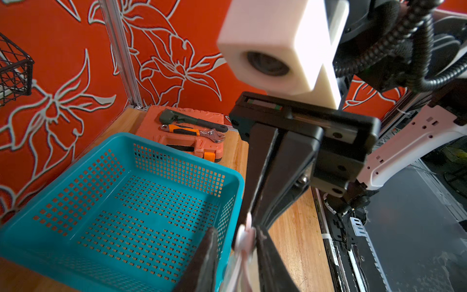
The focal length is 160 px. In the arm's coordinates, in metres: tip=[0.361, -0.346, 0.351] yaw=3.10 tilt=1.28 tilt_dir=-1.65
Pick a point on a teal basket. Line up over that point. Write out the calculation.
Teal basket: pixel (111, 230)
Spot straight below the gripper: (235, 235)
Gap right in the image ~ -0.238 m
Gap up in the image ~ 0.102 m
Image right, in the arm's axes = (cos(yaw), sin(yaw)) = (cos(3.10), sin(3.10)) = (-0.999, 0.042)
Image up, in the arm's axes = (-sin(yaw), cos(yaw)) = (-0.042, -0.999)
Move = gap right * image right + gap up * image up = -0.238 * (-0.999, 0.042) + 0.102 * (-0.042, -0.999) = (0.233, -0.112) m
Target = tip + move = (0.361, -0.346) + (0.233, -0.112) = (0.594, -0.458) m
Distance to move = sqrt(0.233**2 + (-0.112)**2) = 0.259 m
Lined up already (within 0.02 m)? 0.259 >= 0.02, so no
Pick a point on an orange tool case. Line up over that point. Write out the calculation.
Orange tool case: pixel (208, 150)
Spot straight below the gripper: (235, 235)
Gap right in the image ~ -0.049 m
Gap up in the image ~ 0.320 m
Image right, in the arm's axes = (cos(yaw), sin(yaw)) = (cos(3.10), sin(3.10)) = (-0.999, 0.042)
Image up, in the arm's axes = (-sin(yaw), cos(yaw)) = (-0.042, -0.999)
Move = gap right * image right + gap up * image up = -0.049 * (-0.999, 0.042) + 0.320 * (-0.042, -0.999) = (0.036, -0.322) m
Target = tip + move = (0.361, -0.346) + (0.036, -0.322) = (0.397, -0.668) m
Distance to move = sqrt(0.036**2 + (-0.322)**2) = 0.324 m
Lined up already (within 0.02 m)? 0.324 >= 0.02, so no
